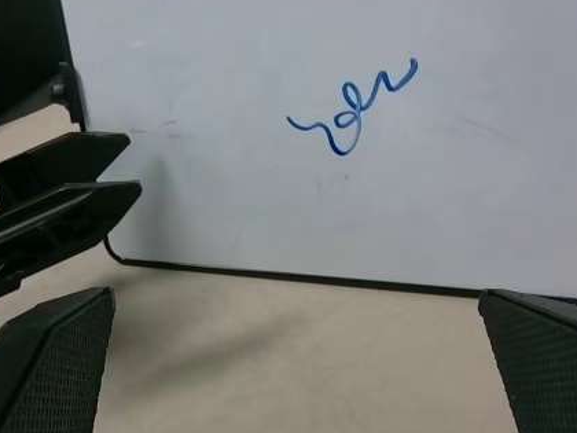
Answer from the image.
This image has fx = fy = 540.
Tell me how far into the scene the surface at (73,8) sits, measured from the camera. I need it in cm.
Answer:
Around 28.3 cm.
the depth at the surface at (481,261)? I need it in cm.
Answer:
About 26.2 cm from the camera.
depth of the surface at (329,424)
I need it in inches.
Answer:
8.6 in.
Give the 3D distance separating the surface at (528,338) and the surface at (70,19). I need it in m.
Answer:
My estimate is 0.279 m.
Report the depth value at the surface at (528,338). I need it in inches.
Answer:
The depth is 3.5 in.
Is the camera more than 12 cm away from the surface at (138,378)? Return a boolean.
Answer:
true
